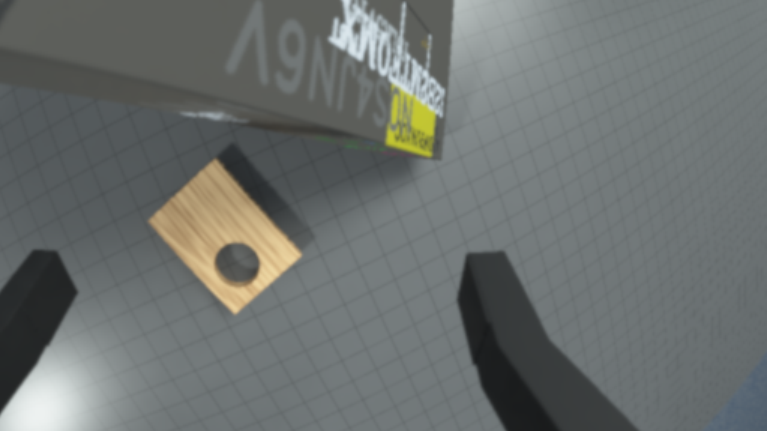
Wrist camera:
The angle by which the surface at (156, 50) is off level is 54°.
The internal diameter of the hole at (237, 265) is 22 millimeters.
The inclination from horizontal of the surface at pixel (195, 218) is 0°.
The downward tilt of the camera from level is 73°.
